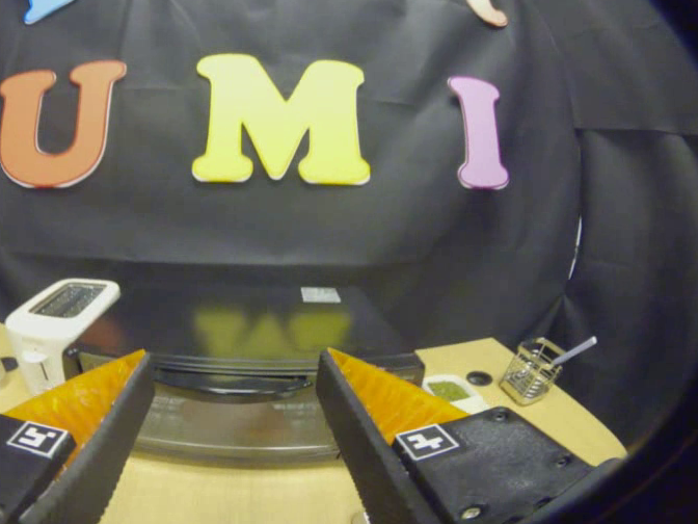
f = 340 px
Operator: Depth of the spot near (56, 324) from the viewer? Answer in a sentence.
Robot: Along the camera's viewing axis, the spot near (56, 324) is 27.8 cm out.
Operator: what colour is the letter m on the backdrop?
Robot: the letter m is yellow.
Operator: Please tell me the depth of the toaster oven near (245, 335) as seen from the camera. Answer in a sentence.
Robot: The toaster oven near (245, 335) is at a depth of 31.0 cm.
Operator: From this vantage point, how far off is the spot at pixel (212, 123)? Tell me briefly.
Robot: The spot at pixel (212, 123) sits 52.7 cm from the camera.
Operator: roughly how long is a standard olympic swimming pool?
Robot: 50 metres
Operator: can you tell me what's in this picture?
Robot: a two-fingered gripper is reaching toward an oven on a wooden table, with a small wire basket to the right and big colourful letters on a dark cloth behind.
Operator: If I'm looking through this camera, how far away is the small white dish near (449, 389)? Answer in a sentence.
Robot: The small white dish near (449, 389) appears at a camera distance of 51.0 cm.
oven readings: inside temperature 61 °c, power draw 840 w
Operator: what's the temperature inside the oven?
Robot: 61 °c
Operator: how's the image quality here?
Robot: a bit soft, but clear enough
